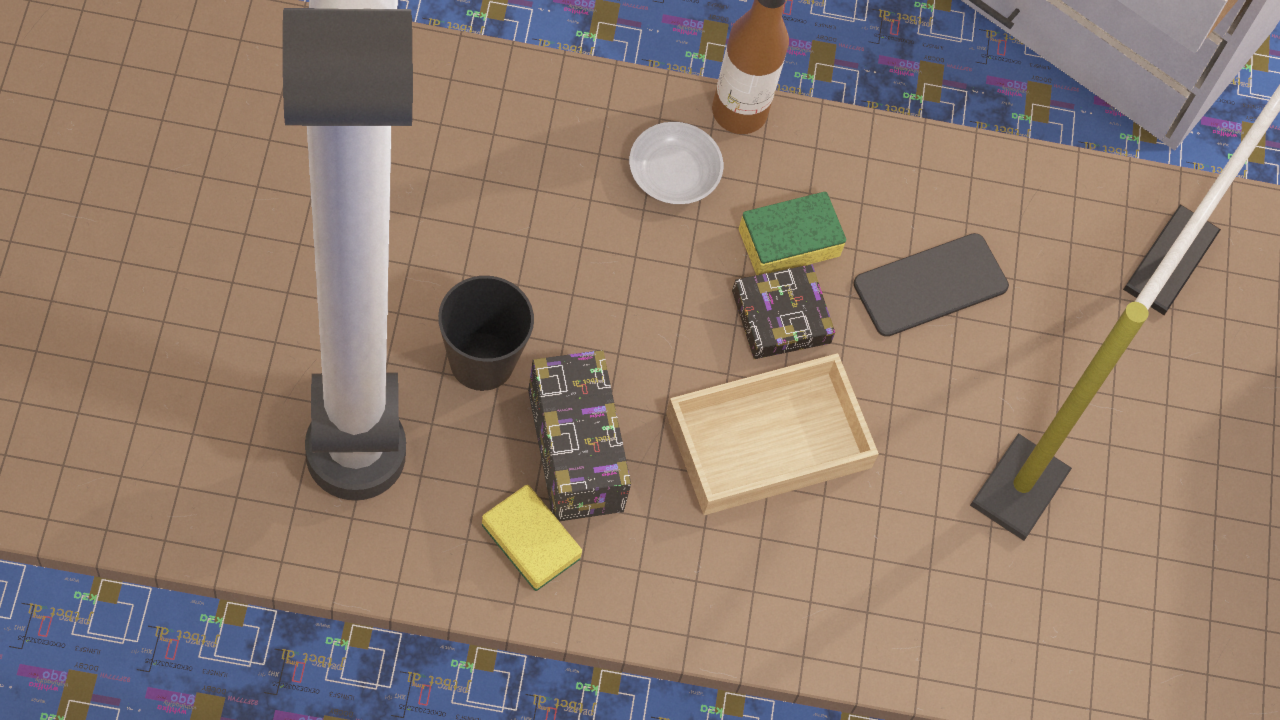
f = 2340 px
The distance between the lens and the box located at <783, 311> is two hundred thirty-five centimetres.
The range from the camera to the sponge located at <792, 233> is two hundred thirty-eight centimetres.
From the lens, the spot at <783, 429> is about two hundred thirty-two centimetres away.
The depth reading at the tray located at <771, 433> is two hundred thirty-one centimetres.
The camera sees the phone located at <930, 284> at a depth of two hundred forty centimetres.
